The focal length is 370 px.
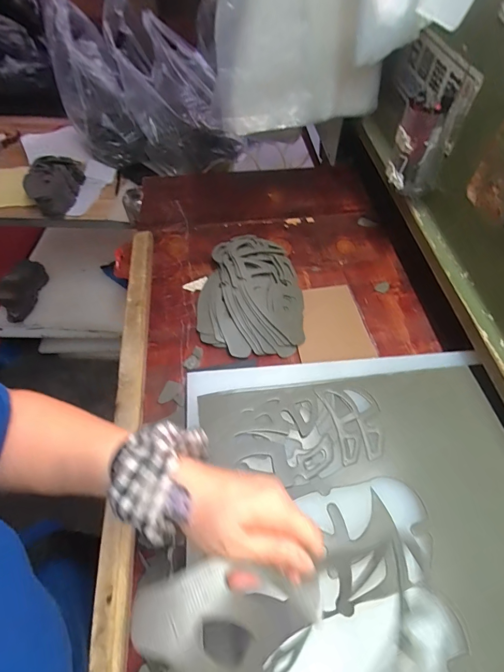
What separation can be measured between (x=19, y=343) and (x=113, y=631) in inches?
51.39

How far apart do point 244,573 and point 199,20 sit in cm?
124.6

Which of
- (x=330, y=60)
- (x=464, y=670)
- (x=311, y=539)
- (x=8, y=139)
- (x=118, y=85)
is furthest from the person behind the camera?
(x=8, y=139)

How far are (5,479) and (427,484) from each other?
0.421 metres

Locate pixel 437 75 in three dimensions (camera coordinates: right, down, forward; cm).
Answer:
(27.1, -38.1, 54.0)

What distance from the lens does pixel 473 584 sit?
0.360 metres

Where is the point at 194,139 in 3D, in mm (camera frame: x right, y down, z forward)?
(-159, -549, 1029)

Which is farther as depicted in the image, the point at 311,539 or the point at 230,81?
the point at 230,81

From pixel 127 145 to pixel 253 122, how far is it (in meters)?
0.727

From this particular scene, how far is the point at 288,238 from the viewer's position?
0.716 meters

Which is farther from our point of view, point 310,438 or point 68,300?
point 68,300

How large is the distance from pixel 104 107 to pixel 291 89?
0.743 m

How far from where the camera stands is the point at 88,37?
0.983 meters

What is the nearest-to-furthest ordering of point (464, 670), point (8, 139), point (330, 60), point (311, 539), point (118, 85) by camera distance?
point (311, 539), point (464, 670), point (330, 60), point (118, 85), point (8, 139)

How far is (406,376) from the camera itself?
490 millimetres

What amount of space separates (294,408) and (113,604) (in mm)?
279

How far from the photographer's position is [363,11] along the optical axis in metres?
0.469

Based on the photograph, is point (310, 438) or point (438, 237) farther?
point (438, 237)

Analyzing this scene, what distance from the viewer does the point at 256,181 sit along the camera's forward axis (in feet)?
2.689

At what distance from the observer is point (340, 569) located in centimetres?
24.8

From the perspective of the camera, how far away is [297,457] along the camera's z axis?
430 millimetres

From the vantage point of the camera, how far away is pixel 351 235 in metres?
0.724

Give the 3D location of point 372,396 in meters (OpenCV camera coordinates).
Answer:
(0.154, 0.077, 0.474)
